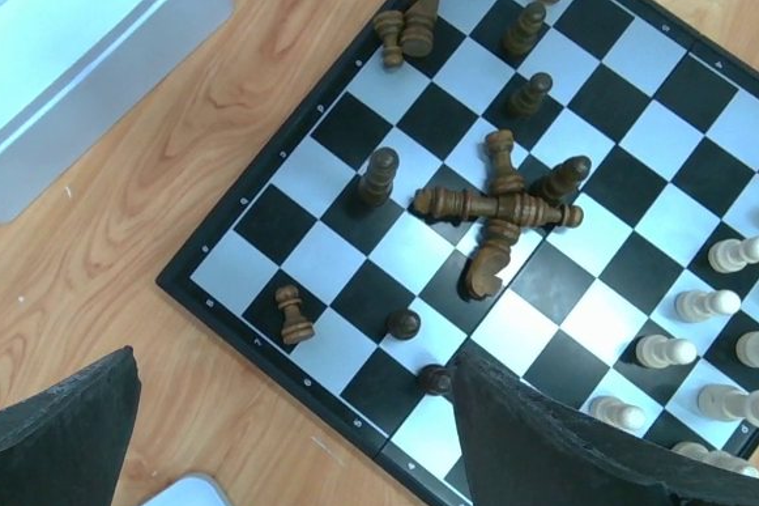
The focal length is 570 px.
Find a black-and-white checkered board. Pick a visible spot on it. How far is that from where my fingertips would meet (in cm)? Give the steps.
Where the fingertips would meet: pixel (294, 363), depth ≈ 14.9 cm
Black-and-white checkered board: pixel (683, 127), depth ≈ 28.8 cm
Ahead = object depth - fingertip depth = 28.8 - 14.9 = 13.9 cm
Right of the fingertips ≈ 19.9 cm
Down from the fingertips ≈ -10.5 cm
Total distance = √(ahead² + right² + down²) = √(13.9² + 19.9² + (-10.5)²) = 26.4 cm
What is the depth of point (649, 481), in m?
0.071
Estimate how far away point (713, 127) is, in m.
0.288
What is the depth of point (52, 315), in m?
0.306
